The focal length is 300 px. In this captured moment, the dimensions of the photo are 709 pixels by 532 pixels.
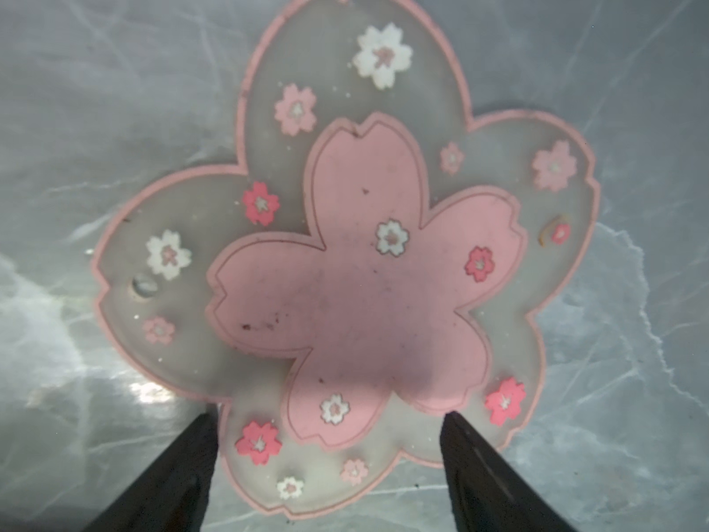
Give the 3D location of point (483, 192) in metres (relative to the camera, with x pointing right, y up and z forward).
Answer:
(0.040, 0.022, 0.097)

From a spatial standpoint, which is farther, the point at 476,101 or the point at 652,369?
the point at 652,369

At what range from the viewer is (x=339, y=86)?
79 millimetres

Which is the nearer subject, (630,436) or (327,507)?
(327,507)

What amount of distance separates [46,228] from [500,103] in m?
0.128

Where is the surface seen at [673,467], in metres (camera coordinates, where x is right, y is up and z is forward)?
(0.156, -0.092, 0.164)

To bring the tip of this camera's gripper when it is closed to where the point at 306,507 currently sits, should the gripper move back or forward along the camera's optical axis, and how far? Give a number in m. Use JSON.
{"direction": "forward", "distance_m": 0.018}

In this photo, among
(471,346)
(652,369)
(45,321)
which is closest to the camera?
(45,321)

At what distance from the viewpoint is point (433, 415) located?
0.116 meters

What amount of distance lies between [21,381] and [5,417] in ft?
0.040

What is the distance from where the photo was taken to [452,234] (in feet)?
0.319

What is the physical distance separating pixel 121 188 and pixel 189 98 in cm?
2.8

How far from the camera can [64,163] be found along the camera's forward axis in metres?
0.066

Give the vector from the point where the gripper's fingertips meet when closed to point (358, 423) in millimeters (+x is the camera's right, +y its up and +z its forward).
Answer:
(10, -5, 13)

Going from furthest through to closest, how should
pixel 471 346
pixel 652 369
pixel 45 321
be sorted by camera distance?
pixel 652 369, pixel 471 346, pixel 45 321

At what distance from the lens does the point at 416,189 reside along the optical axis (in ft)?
0.298

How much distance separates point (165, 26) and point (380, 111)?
0.056m

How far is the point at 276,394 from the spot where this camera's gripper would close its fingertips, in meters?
0.019

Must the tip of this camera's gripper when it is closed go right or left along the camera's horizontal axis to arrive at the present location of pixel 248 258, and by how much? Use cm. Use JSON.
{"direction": "left", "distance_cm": 2.1}

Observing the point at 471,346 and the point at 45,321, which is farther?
the point at 471,346

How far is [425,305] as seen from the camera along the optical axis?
0.331 ft

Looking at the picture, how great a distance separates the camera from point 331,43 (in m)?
0.076

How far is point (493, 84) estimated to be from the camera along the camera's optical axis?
90 millimetres

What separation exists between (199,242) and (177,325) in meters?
0.024

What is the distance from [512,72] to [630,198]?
0.063 metres

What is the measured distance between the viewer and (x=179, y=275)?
8.0 centimetres

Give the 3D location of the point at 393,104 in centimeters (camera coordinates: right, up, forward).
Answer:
(1.0, 4.2, 8.4)
